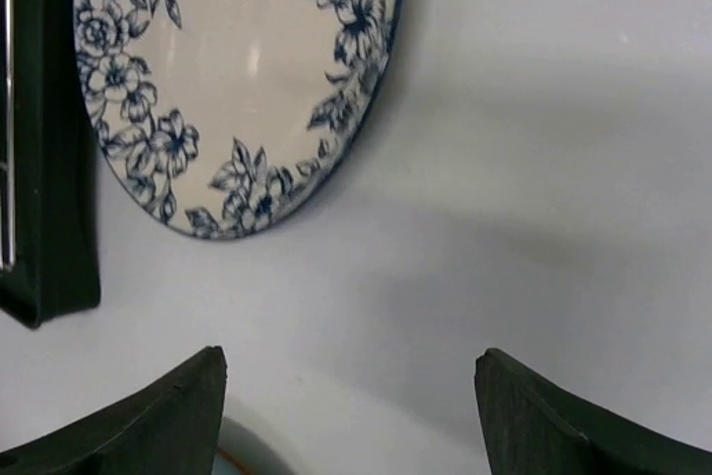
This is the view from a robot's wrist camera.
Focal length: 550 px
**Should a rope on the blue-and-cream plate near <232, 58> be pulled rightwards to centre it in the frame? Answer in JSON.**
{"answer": "yes"}

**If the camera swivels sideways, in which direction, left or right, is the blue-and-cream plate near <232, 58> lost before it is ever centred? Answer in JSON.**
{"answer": "right"}

